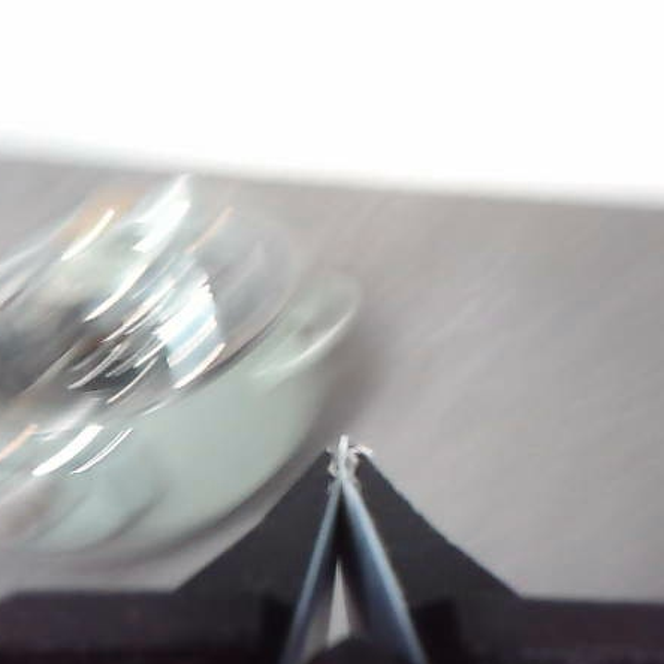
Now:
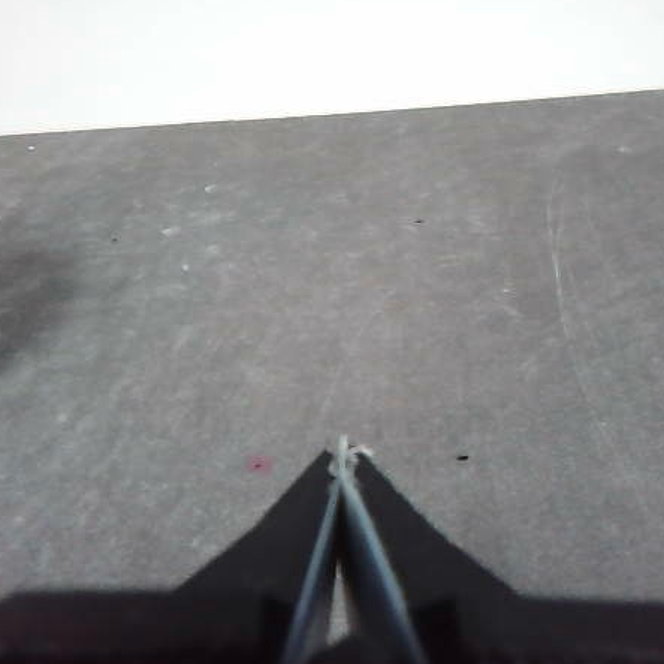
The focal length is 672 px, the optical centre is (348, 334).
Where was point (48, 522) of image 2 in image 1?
hidden
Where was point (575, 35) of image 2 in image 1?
out of view
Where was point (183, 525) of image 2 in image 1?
hidden
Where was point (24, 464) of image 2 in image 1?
hidden
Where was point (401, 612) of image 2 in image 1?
on the gripper
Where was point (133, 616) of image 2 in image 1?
on the gripper
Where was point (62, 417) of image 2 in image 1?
hidden
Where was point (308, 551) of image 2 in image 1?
on the gripper
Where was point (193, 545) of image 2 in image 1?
hidden
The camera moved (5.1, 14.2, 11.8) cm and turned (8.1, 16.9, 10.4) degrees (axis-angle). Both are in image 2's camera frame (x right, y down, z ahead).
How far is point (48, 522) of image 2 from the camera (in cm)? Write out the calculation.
Match in image 1: hidden, so can't triangulate
Estimated depth ≈ 27.3 cm
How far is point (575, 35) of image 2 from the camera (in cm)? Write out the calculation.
Match in image 1: out of view, so can't triangulate
Estimated depth ≈ 66.8 cm
